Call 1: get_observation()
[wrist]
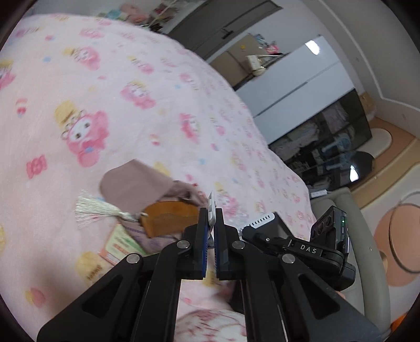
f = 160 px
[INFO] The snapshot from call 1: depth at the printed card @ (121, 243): 0.159 m
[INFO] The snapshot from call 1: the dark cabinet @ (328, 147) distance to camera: 1.720 m
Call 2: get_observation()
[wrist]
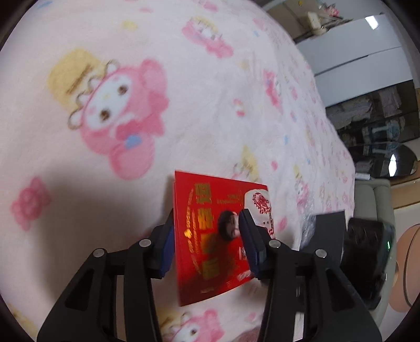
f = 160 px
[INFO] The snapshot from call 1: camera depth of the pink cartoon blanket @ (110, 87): 0.233 m
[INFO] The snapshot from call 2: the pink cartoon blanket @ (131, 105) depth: 0.095 m
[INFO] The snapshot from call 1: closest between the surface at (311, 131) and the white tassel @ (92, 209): the white tassel @ (92, 209)
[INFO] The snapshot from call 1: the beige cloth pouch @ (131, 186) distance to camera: 0.202 m
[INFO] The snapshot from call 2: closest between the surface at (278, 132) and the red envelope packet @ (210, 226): the red envelope packet @ (210, 226)
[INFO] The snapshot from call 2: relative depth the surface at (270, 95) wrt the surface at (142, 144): 0.139 m
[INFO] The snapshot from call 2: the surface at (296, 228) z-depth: 0.259 m
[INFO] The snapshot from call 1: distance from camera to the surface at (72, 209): 0.128 m
